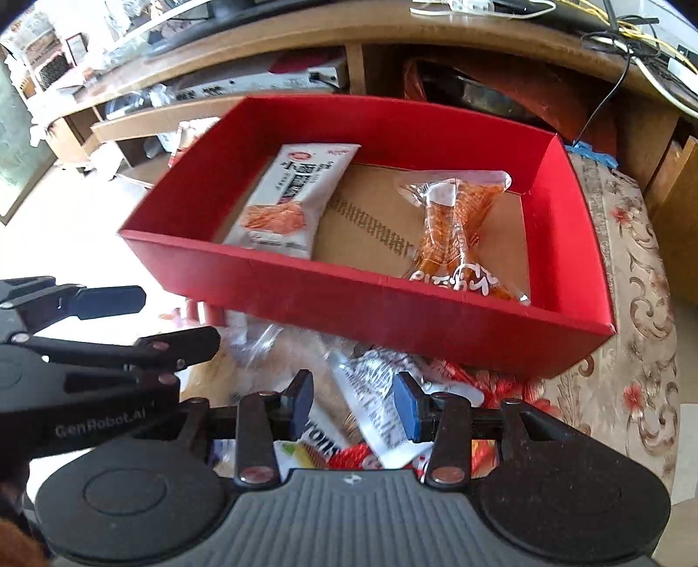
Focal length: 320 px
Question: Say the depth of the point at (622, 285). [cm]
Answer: Roughly 19.9cm from the viewpoint.

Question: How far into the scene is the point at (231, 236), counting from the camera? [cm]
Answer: Depth: 21.3cm.

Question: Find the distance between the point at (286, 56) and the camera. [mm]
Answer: Maybe 362mm.

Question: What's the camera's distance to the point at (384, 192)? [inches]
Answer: Its depth is about 10.2in.

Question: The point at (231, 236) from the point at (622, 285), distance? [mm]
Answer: Just about 308mm.

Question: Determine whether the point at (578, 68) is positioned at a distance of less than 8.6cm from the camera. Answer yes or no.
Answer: no

